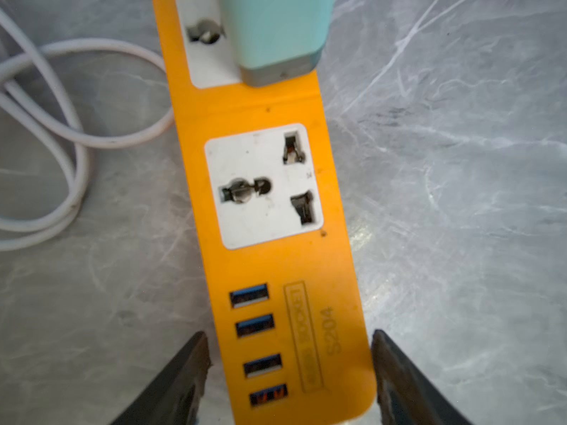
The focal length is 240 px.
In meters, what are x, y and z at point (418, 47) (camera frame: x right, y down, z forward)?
(0.066, -0.075, 0.113)

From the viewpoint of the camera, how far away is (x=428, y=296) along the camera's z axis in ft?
0.37

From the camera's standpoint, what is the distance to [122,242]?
104 mm

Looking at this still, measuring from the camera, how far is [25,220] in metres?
0.10

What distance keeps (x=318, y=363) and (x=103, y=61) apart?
0.14m

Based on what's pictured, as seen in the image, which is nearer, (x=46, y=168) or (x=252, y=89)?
(x=252, y=89)

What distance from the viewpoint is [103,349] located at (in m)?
0.10

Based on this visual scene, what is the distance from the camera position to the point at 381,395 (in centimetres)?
7.8

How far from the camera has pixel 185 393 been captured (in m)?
0.07

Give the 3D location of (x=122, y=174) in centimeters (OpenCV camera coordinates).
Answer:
(-6.9, -1.5, 10.4)

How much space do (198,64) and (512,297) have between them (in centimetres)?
17.0

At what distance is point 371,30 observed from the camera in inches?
4.38

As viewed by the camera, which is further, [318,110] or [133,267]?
[133,267]

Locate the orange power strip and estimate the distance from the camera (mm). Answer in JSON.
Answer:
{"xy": [275, 265], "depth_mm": 80}

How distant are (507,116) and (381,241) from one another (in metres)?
0.09

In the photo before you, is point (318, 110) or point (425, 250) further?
point (425, 250)

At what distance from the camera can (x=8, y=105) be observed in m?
0.10

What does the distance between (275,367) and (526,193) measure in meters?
0.14
